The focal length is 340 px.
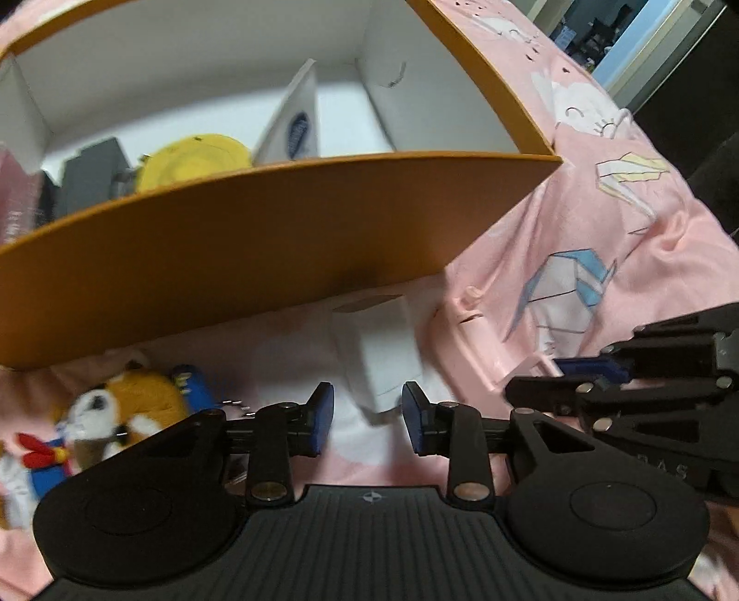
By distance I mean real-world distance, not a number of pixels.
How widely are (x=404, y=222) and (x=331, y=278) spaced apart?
0.050m

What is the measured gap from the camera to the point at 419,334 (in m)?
0.205

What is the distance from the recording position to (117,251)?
8.2cm

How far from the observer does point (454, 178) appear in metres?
0.107

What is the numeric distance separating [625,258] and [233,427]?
0.230 m

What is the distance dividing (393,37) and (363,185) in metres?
0.178

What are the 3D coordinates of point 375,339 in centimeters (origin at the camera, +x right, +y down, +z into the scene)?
(0.2, 1.5, 17.3)

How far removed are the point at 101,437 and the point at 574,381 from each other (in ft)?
0.626

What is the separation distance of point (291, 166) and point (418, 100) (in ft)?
0.502

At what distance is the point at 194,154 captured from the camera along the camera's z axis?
0.118 m

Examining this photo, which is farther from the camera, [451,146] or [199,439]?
[451,146]

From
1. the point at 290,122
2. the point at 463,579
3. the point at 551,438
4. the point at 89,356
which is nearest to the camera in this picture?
the point at 463,579

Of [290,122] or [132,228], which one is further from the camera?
[290,122]

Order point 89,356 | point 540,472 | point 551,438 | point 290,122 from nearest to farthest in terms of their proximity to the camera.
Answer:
point 540,472, point 551,438, point 290,122, point 89,356

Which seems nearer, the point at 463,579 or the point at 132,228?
the point at 463,579

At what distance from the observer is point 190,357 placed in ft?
0.540

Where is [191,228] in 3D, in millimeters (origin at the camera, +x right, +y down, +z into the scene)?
(-52, -24, 89)

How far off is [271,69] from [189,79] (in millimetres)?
71

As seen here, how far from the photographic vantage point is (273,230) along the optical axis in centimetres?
10.6

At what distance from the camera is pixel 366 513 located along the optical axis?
5.5 centimetres

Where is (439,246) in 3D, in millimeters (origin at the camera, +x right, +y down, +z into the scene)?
(34, -32, 168)

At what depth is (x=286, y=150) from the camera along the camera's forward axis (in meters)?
0.106

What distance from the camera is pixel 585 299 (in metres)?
0.186
